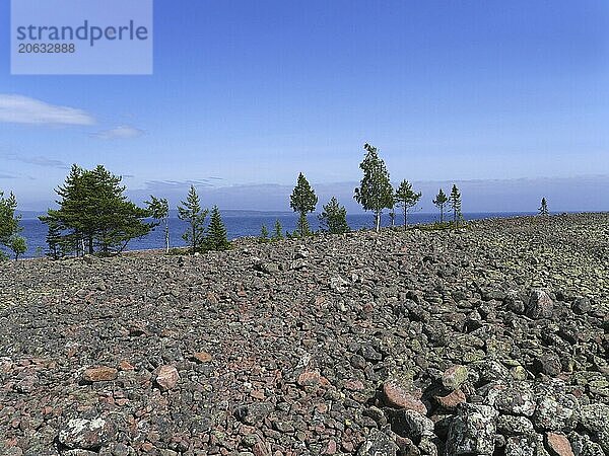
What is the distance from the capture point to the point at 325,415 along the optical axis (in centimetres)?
592

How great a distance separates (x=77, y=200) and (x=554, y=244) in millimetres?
30483

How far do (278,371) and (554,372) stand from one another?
13.0ft

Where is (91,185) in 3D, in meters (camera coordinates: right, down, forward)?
(-15.70, -3.11, 35.41)

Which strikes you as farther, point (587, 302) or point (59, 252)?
point (59, 252)

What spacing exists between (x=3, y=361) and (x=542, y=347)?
28.1ft

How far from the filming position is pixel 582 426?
5316 millimetres

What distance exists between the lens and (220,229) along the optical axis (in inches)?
1581

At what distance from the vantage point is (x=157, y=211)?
47.7 m

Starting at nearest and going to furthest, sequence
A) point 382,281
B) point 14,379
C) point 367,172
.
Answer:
1. point 14,379
2. point 382,281
3. point 367,172

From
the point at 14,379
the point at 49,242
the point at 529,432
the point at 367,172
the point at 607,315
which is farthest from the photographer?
the point at 367,172

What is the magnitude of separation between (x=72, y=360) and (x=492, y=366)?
627 cm

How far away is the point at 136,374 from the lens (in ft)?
21.6

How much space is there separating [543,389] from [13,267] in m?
18.7

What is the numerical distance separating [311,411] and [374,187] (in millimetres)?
39914

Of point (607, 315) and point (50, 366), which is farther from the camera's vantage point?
point (607, 315)

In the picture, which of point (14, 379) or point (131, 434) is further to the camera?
point (14, 379)

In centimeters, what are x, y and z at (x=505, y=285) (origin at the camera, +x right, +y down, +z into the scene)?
(461, 131, 1098)

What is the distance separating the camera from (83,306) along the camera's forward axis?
10.6m

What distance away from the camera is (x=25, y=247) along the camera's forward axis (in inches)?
1697

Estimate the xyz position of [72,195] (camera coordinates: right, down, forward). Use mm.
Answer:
(-16697, -2375, 34531)

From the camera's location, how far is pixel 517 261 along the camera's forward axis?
14.0 m

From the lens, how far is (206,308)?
966 cm
